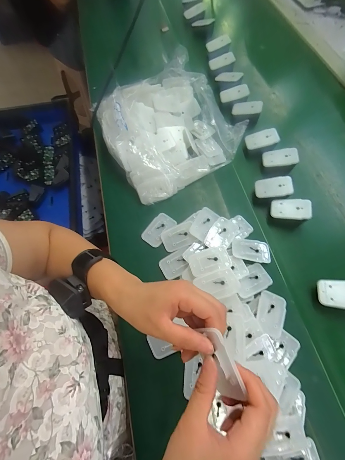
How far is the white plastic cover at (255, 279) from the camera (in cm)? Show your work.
Edge pixels: (238, 293), (269, 275)
True size ≈ 6.4 cm
Size in the image = √((269 - 238)² + (293 - 275)²) = 36 px
Focal length ≈ 220 px
Depth = focal length × true size / size in the image = 220 × 6.4 / 36 = 39.1 cm
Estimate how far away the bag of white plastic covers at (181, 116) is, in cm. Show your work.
Edge pixels: (137, 194), (248, 120)
True size ≈ 30.3 cm
Size in the image = √((248 - 137)² + (194 - 120)²) = 133 px
Depth = focal length × true size / size in the image = 220 × 30.3 / 133 = 50.1 cm
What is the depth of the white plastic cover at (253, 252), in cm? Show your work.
Edge pixels: (231, 246), (270, 254)
True size ≈ 7.5 cm
Size in the image = √((270 - 231)² + (254 - 246)²) = 40 px
Depth = focal length × true size / size in the image = 220 × 7.5 / 40 = 41.2 cm
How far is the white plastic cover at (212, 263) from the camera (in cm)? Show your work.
Edge pixels: (189, 267), (229, 255)
True size ≈ 7.2 cm
Size in the image = √((229 - 189)² + (267 - 255)²) = 42 px
Depth = focal length × true size / size in the image = 220 × 7.2 / 42 = 37.7 cm
